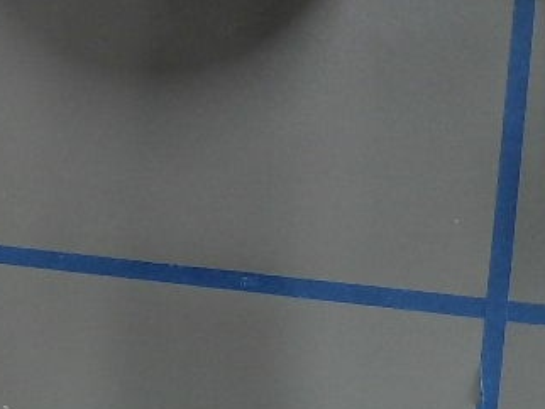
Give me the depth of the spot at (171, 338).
398 millimetres
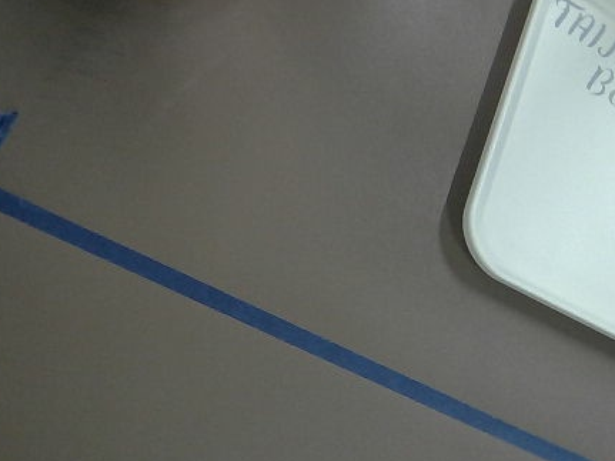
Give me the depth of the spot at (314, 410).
337 millimetres
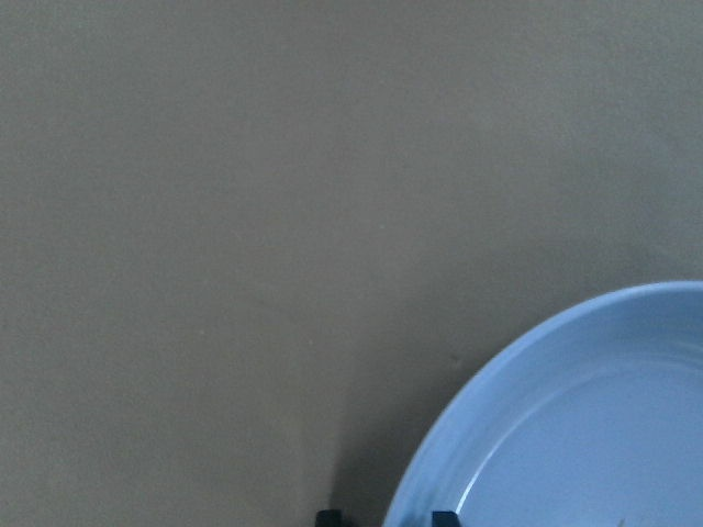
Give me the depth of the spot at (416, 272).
167 millimetres
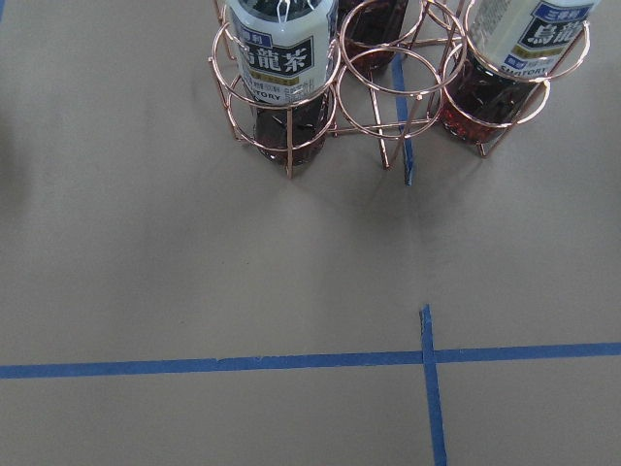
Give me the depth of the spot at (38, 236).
385 millimetres
